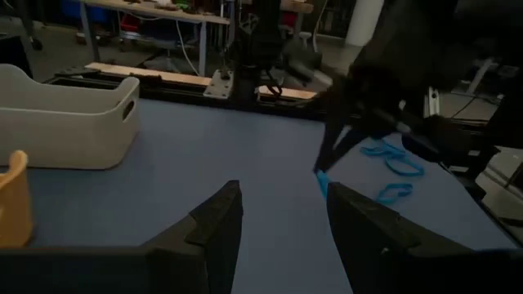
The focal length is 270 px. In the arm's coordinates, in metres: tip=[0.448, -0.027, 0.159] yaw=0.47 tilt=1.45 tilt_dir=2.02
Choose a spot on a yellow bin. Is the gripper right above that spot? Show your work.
Yellow bin: at (15, 201)
Going straight down, the gripper lands: below the image
Error right in the image: about -0.191 m
Error up in the image: about 0.074 m
Image right, in the arm's axes = (cos(yaw), sin(yaw)) = (cos(0.47), sin(0.47)) = (0.892, 0.453)
Image up, in the arm's axes = (-sin(yaw), cos(yaw)) = (-0.453, 0.892)
Move = error right * image right + error up * image up = -0.191 * (0.892, 0.453) + 0.074 * (-0.453, 0.892) = (-0.204, -0.021) m
New position = tip + move = (0.448, -0.027) + (-0.204, -0.021) = (0.244, -0.048) m
Distance to move = sqrt((-0.204)^2 + (-0.021)^2) = 0.205 m
Lined up (within 0.02 m)? 0.205 >= 0.02, so no
